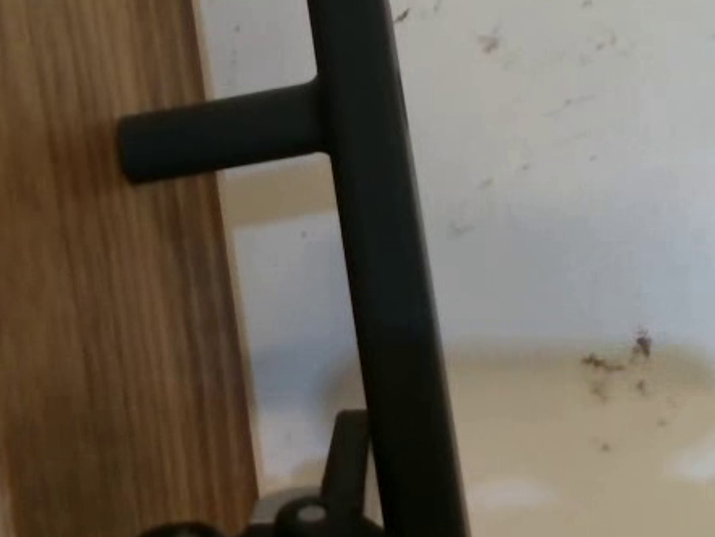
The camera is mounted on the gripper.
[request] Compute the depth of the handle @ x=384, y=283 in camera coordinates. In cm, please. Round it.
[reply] About 17 centimeters from the camera.
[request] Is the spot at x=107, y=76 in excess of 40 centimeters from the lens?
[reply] no
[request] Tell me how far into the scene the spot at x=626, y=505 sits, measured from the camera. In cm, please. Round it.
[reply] Close to 23 centimeters.
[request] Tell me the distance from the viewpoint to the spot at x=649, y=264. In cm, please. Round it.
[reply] The depth is 23 centimeters.
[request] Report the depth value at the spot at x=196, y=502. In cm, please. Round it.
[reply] I'd estimate 22 centimeters.
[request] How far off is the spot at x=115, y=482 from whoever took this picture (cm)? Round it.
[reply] 19 centimeters or so.
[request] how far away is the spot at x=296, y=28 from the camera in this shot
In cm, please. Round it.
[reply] Close to 26 centimeters.
